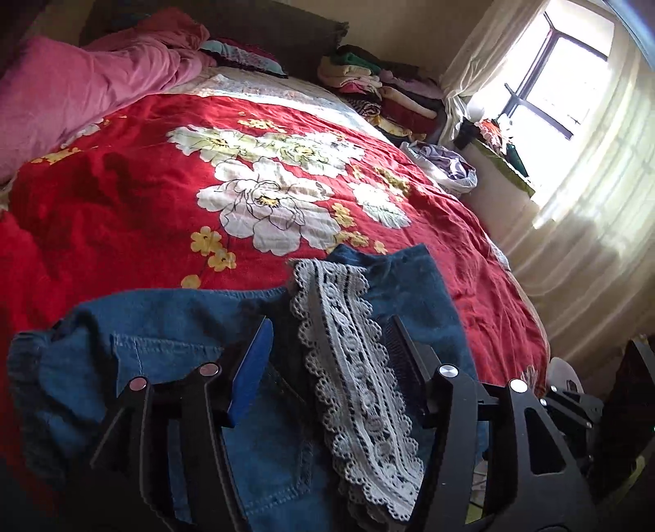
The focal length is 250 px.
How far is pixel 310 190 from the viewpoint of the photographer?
315mm

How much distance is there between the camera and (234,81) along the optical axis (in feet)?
2.609

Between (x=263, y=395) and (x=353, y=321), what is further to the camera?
(x=353, y=321)

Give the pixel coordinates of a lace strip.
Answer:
(352,368)

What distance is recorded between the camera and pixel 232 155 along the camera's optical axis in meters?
0.291

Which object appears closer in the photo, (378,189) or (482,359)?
(482,359)

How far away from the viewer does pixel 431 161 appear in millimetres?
1553

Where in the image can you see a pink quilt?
[82,90]

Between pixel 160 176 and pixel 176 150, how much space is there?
4.9 cm

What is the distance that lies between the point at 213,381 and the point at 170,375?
0.062 m

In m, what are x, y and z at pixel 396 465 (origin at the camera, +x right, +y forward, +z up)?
(0.047, 0.124, -0.137)

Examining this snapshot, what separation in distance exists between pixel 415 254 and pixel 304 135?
14.73 inches

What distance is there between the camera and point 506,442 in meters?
0.044

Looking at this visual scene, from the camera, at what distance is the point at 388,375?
6.48 inches

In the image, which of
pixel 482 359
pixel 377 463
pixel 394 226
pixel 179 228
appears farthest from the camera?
pixel 394 226

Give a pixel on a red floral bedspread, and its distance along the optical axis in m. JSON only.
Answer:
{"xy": [135, 213], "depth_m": 0.185}

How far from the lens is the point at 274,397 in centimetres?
13.7

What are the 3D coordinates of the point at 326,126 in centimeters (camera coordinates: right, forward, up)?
(-0.1, 61.8, 36.9)

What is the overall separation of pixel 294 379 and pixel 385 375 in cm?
6.4

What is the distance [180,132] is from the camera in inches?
10.55
